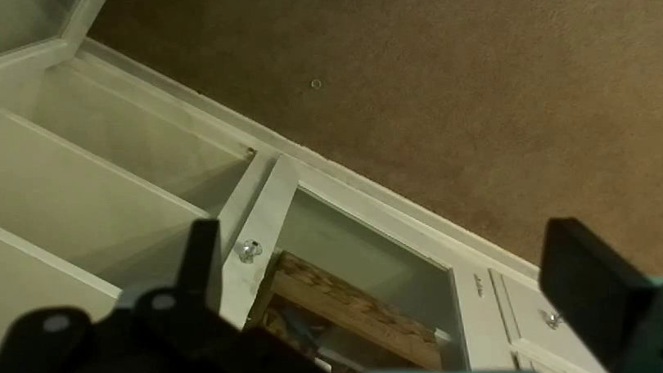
- Which one is closer up, the spot at pixel x=447, y=17 or the spot at pixel x=333, y=287?
A: the spot at pixel x=333, y=287 B: the spot at pixel x=447, y=17
- A
- Tell me the depth offset from the spot at pixel x=324, y=360 to the spot at pixel x=51, y=121.
A: 0.26 m B: 0.38 m
- B
- Checking: how far is the spot at pixel x=497, y=293 from my camera right now?
A: 0.73 m B: 3.84 m C: 1.27 m D: 2.21 m
- C
- Compute the norm of the vector from the spot at pixel x=439, y=7 to the spot at pixel x=324, y=360.
A: 0.51 m B: 0.34 m C: 0.77 m
- C
- depth of the spot at pixel x=310, y=52
A: 1.34 m B: 0.66 m
- A
